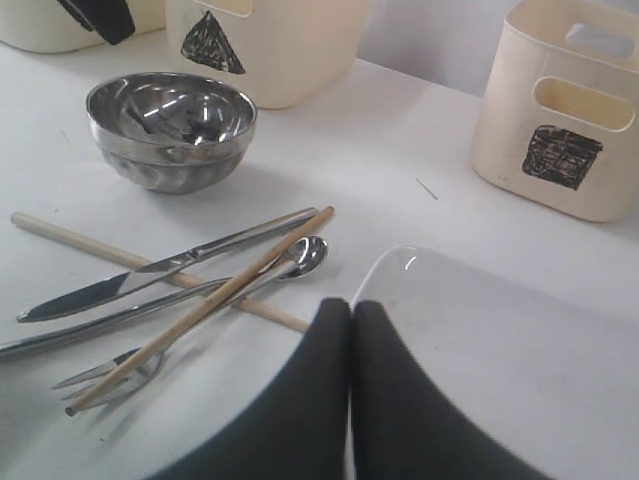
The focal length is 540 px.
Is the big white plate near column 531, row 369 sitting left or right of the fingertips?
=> right
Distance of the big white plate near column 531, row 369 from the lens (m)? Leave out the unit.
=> 0.342
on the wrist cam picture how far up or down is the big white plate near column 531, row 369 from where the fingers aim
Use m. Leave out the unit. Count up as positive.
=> -0.152
